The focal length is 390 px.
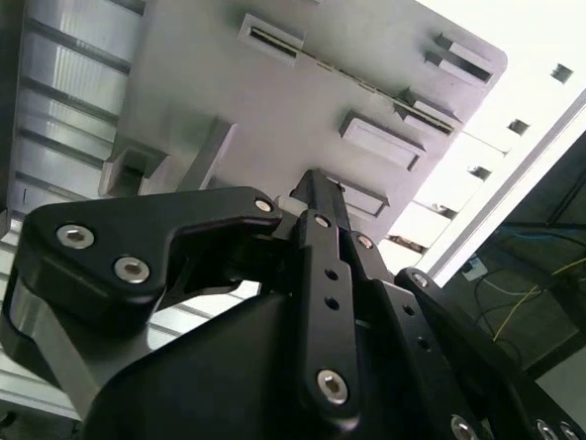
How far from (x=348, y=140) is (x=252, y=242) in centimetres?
16.5

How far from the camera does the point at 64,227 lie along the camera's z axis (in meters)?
0.075

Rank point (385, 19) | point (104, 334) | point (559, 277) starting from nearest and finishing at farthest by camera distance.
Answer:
1. point (104, 334)
2. point (385, 19)
3. point (559, 277)

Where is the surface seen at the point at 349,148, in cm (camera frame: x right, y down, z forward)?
(4.0, -5.0, 27.5)

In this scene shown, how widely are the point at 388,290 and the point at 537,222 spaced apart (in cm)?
135.7

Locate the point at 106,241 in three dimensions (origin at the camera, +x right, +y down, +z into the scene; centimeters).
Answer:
(-3.7, 0.4, 7.7)

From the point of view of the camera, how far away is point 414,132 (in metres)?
0.266

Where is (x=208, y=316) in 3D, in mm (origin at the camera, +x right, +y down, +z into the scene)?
(-84, 95, 388)

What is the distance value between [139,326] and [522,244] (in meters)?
1.466

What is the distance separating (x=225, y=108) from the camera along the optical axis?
0.264 m

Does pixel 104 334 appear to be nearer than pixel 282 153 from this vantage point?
Yes

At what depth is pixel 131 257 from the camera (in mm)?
76

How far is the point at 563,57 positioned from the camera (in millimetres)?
247

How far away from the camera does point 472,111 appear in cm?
26.0

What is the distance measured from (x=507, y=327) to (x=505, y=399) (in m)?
1.736

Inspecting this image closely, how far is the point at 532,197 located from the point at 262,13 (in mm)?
1219

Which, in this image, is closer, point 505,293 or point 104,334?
point 104,334

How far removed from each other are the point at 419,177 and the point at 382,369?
0.735ft

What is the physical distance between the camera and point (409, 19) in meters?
0.230

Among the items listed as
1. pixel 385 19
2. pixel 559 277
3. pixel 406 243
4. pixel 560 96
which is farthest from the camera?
pixel 559 277

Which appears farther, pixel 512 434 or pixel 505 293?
pixel 505 293

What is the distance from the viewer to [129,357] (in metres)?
0.070

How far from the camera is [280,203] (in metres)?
0.137
